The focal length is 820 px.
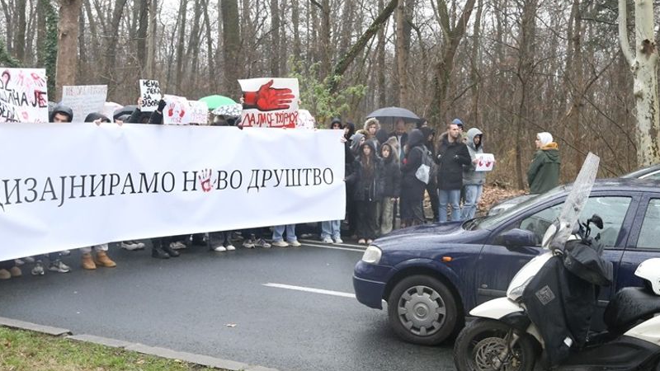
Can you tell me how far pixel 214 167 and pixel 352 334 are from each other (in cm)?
506

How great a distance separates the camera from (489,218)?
25.2 feet

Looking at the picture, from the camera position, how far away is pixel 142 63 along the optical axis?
4023 cm

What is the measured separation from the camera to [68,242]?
10249 millimetres

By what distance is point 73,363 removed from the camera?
636 cm

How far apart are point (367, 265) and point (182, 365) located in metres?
2.13

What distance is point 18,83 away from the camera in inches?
392

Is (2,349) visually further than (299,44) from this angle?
No

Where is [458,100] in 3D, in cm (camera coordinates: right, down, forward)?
(466, -307, 2950)

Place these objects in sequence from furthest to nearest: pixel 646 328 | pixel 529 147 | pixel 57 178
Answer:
pixel 529 147, pixel 57 178, pixel 646 328

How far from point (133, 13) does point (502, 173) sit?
88.1ft

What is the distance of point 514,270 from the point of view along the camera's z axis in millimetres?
7097

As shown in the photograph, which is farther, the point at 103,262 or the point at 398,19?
the point at 398,19

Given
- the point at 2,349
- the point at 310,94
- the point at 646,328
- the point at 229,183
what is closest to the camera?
the point at 646,328

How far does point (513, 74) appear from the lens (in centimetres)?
2621

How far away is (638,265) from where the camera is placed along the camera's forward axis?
6.26 meters

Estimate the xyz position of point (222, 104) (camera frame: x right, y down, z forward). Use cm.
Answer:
(-190, -144, 1470)

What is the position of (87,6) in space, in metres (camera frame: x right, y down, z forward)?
(-12.53, -9.30, 43.56)

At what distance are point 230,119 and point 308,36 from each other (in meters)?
24.1

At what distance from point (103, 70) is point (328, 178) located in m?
29.6

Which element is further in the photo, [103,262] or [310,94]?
[310,94]

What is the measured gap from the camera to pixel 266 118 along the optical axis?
13740mm

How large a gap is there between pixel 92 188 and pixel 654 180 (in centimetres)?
682
